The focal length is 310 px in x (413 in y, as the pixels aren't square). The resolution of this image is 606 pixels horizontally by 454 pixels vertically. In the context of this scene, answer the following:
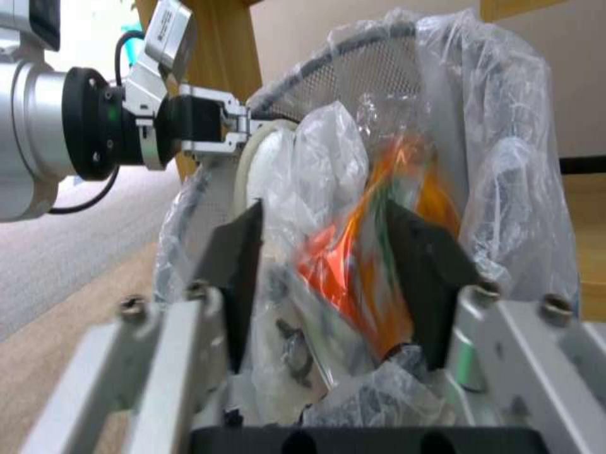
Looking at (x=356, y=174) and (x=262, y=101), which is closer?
(x=356, y=174)

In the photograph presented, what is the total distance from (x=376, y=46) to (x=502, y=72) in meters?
0.102

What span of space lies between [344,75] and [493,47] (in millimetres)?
120

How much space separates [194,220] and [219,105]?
2.72 inches

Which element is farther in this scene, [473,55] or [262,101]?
[262,101]

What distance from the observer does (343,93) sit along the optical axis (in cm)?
25.9

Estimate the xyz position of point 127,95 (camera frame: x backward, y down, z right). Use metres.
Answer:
(-0.221, -0.071, -0.129)

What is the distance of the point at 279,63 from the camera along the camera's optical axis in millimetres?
1311

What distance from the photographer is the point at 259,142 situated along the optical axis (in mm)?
234

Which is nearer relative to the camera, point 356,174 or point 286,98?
point 356,174

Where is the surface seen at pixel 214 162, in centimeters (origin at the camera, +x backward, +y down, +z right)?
(-24.8, -3.8, -7.3)

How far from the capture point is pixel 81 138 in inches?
8.51

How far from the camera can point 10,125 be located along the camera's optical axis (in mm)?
201

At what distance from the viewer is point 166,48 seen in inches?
9.16

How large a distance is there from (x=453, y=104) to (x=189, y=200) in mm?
192

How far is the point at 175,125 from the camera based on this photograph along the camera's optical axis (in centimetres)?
22.9

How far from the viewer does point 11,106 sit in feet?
0.656

